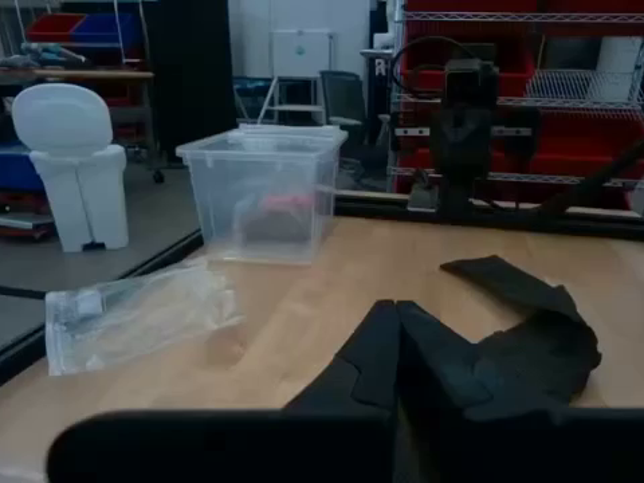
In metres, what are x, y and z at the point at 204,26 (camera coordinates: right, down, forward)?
(-1.193, -2.207, 4.557)

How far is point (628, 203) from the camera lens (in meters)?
1.922

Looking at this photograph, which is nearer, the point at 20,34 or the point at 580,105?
the point at 580,105

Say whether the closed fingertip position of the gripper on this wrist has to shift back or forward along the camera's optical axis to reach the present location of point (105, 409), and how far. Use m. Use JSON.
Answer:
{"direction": "forward", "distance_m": 0.231}

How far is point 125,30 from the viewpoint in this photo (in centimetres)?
462.7

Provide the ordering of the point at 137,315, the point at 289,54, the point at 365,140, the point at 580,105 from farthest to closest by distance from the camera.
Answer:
the point at 289,54, the point at 365,140, the point at 580,105, the point at 137,315

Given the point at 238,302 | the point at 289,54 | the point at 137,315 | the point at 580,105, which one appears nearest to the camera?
the point at 137,315

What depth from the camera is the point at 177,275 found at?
0.505 meters

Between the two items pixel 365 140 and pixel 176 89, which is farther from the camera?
pixel 176 89

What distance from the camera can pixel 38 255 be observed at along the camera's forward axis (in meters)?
2.592

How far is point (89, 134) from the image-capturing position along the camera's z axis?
2365 millimetres

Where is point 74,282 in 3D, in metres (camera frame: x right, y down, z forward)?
(-1.243, 0.207, 2.285)

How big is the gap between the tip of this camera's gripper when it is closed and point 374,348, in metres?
0.033

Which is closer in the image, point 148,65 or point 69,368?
point 69,368

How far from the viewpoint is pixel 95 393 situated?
355mm

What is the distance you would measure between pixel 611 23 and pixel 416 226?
5.419 feet

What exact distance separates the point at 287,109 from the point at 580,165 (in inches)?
145.54

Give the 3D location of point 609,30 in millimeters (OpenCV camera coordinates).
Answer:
(1196, -880, 1703)

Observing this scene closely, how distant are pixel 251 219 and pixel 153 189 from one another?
11.684 feet

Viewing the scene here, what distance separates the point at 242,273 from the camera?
1.847ft

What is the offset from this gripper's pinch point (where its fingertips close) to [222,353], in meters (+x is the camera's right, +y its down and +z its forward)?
(-0.110, 0.082, 0.296)

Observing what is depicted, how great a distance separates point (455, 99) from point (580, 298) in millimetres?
296

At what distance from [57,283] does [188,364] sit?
7.326 feet

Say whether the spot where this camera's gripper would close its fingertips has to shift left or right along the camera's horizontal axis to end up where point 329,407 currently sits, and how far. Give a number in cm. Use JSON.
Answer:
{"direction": "left", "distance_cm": 1.8}

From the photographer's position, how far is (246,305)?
0.486 m

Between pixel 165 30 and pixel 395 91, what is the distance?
345.2 cm

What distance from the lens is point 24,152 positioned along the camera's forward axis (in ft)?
8.411
